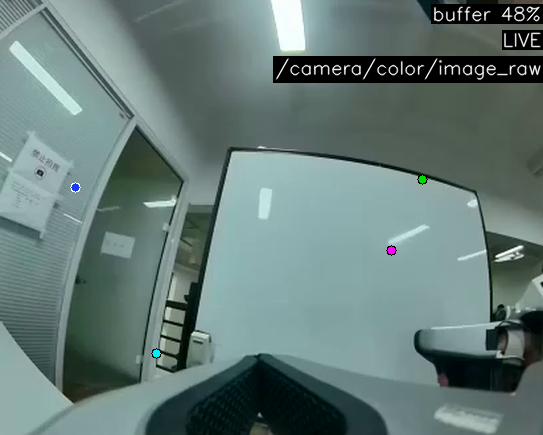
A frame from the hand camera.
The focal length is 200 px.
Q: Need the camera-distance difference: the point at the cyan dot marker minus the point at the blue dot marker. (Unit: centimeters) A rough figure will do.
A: 57
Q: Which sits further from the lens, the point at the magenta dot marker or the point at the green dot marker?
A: point at the green dot marker
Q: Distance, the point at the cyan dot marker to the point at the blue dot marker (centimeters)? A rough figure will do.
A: 166
